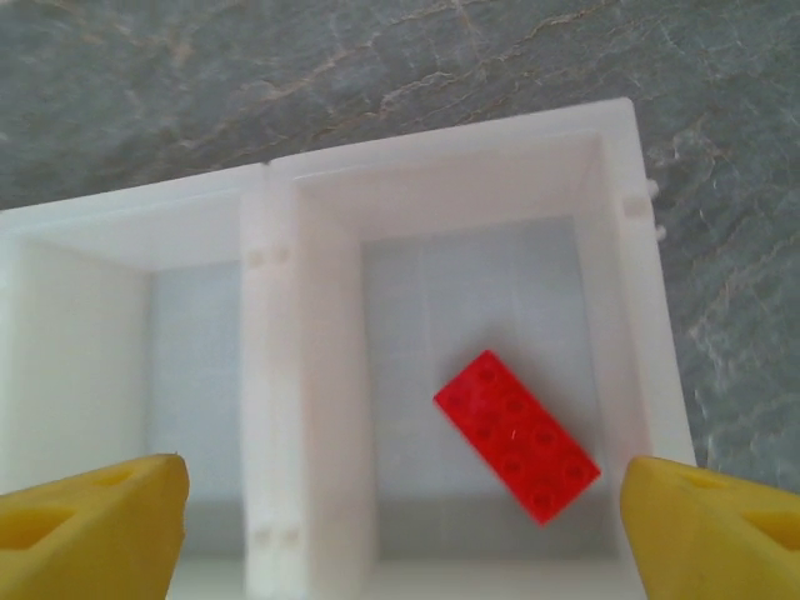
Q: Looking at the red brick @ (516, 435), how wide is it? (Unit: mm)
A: 31 millimeters
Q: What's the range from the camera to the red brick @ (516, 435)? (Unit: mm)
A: 191 millimeters
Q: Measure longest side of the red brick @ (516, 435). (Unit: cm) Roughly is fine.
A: 6 centimeters
